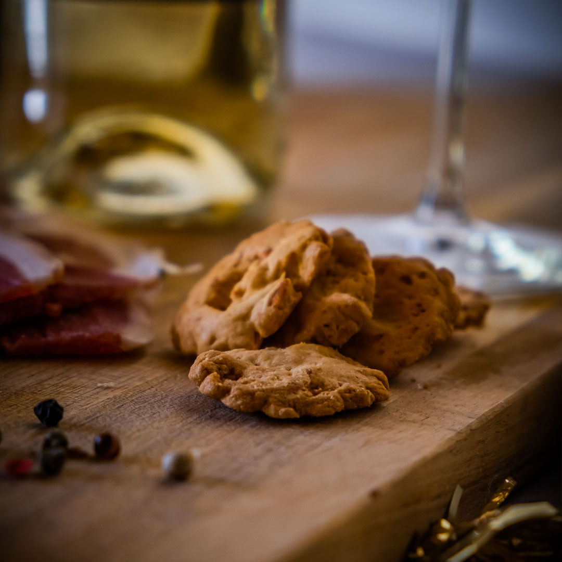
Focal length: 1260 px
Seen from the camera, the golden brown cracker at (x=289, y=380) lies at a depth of 10 in.
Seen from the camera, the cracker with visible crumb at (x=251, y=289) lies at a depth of 11 in.
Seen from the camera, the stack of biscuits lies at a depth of 11 in.
